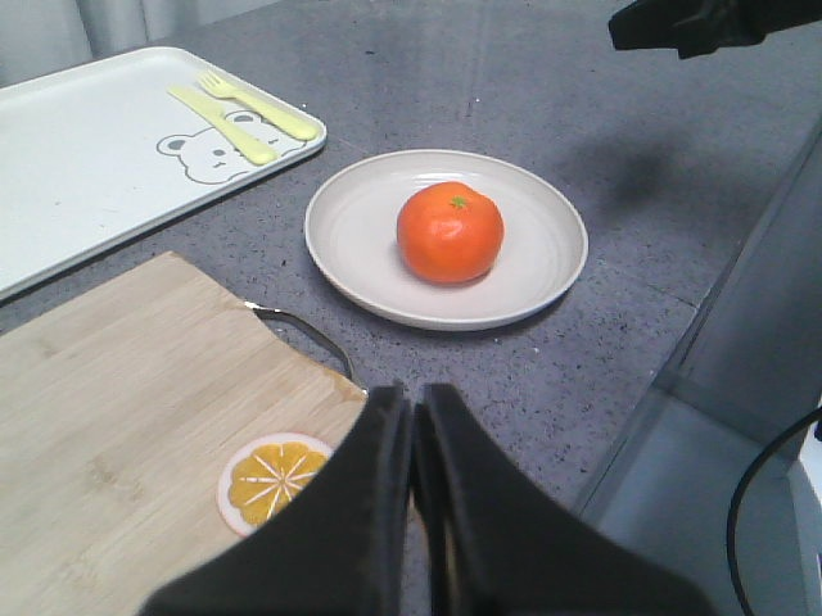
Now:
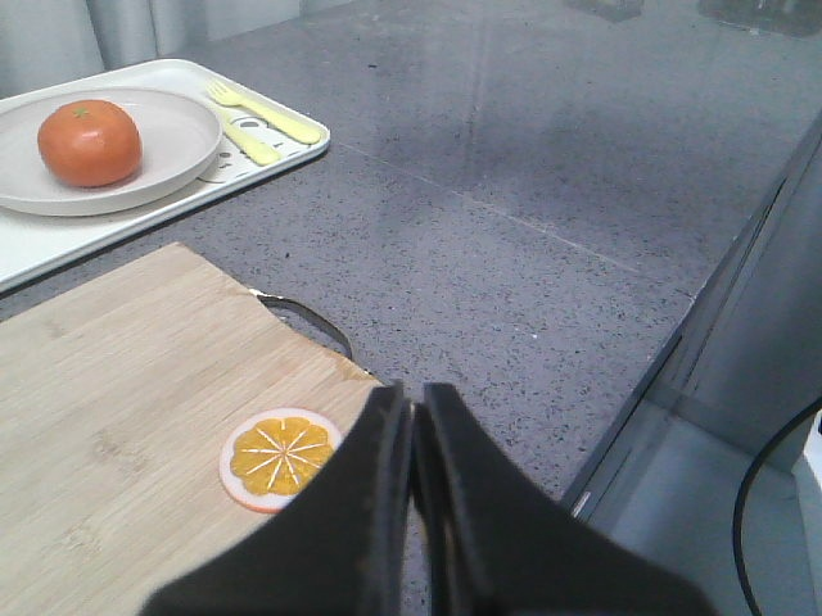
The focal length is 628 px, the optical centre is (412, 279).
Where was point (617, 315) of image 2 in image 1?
[619, 326]
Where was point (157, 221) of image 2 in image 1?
[151, 226]
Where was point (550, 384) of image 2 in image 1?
[551, 401]
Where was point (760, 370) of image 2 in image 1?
[757, 354]
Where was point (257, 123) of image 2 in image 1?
[251, 117]
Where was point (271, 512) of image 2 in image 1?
hidden
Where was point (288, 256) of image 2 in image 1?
[284, 263]
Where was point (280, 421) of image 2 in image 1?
[278, 447]
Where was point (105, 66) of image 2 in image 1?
[94, 54]
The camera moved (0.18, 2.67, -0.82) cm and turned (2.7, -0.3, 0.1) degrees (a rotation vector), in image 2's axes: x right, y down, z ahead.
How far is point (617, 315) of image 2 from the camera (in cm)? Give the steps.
Same point in image 1: (619, 326)
Lens distortion: small
Without the rotation = (619, 326) rotated by (-2.7, 0.3, -0.1) degrees = (624, 356)
Shift in y = 356 - 315 = 41 px
Pixels from centre = 356 - 279 = 77 px
Depth = (focal length · move down - pixels from centre · move ahead) / shift = (628 · 2.67 - 77 · (-0.82)) / 41 = (1676.76 - (-63.14)) / 41 = 1739.9 / 41 = 42.4 cm
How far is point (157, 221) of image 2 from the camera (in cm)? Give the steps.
Same point in image 1: (151, 226)
Lens distortion: small
Without the rotation = (151, 226) rotated by (-2.7, 0.3, -0.1) degrees = (156, 256)
Shift in y = 256 - 221 = 35 px
Pixels from centre = 256 - 279 = -23 px
Depth = (focal length · move down - pixels from centre · move ahead) / shift = (628 · 2.67 - (-23) · (-0.82)) / 35 = (1676.76 - 18.86) / 35 = 1657.9 / 35 = 47.4 cm
